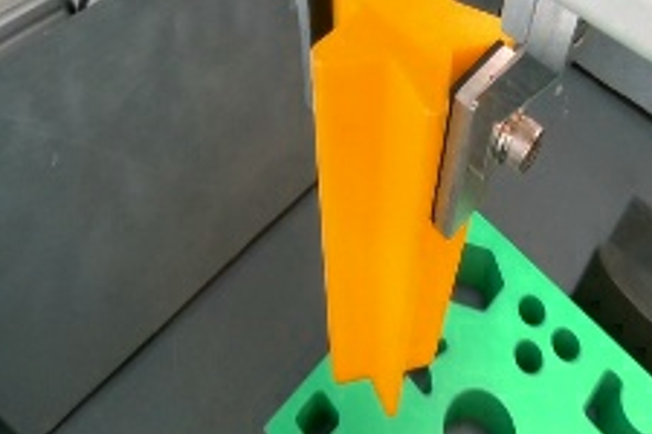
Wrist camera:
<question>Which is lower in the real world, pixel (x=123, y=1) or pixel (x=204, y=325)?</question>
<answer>pixel (x=204, y=325)</answer>
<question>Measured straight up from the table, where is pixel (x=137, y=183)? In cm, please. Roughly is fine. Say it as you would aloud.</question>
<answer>eight centimetres</answer>
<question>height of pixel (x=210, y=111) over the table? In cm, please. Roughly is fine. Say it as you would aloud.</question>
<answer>eight centimetres</answer>
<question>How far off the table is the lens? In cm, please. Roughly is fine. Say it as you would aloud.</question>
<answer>thirty-eight centimetres</answer>
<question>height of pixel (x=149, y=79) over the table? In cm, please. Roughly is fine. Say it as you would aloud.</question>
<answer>twelve centimetres</answer>
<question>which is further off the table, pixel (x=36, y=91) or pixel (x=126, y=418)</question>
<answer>pixel (x=36, y=91)</answer>
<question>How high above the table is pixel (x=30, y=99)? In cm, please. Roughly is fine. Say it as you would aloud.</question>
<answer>fifteen centimetres</answer>
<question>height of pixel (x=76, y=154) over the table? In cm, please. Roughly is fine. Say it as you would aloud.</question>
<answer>eleven centimetres</answer>
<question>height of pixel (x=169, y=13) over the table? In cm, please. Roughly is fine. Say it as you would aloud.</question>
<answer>fourteen centimetres</answer>
